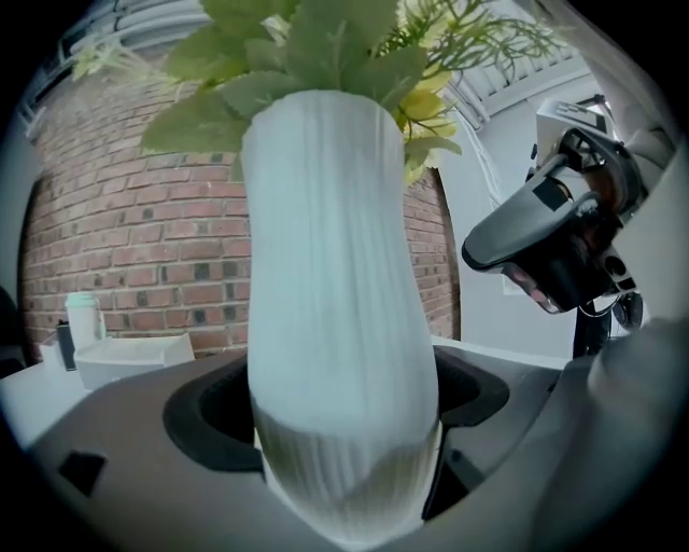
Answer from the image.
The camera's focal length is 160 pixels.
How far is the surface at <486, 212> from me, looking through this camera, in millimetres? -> Looks like 678 mm.
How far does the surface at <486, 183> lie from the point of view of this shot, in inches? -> Roughly 25.4 in.
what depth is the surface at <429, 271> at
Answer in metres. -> It's roughly 0.812 m from the lens.
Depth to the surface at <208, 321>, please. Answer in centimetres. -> About 35.7 cm from the camera.
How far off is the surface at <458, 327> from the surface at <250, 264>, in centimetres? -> Best guess: 123.5 cm.
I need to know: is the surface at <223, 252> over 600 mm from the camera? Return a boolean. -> False
